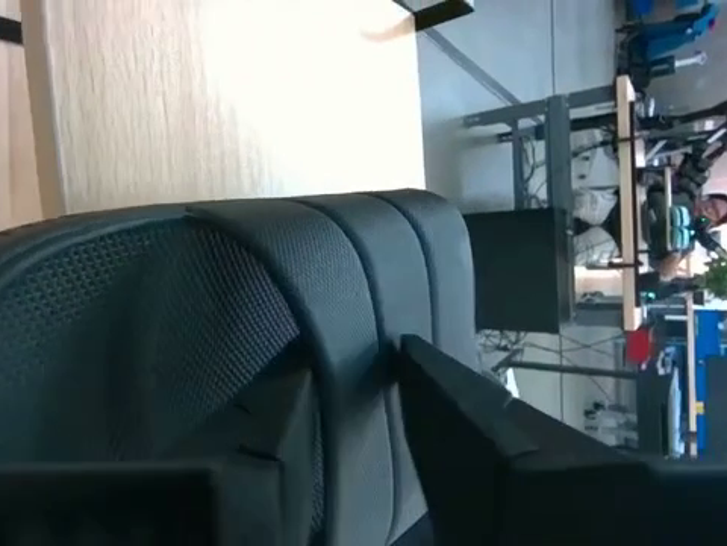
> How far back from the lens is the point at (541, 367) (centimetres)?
Roughly 305.4 cm.
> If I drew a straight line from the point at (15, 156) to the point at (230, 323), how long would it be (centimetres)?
Roughly 20.7 cm.
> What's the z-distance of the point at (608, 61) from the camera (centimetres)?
Roughly 605.2 cm.
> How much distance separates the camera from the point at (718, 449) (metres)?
Roughly 2.461 m.
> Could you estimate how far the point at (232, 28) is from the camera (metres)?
Roughly 0.156 m.
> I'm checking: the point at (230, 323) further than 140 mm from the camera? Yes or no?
No.
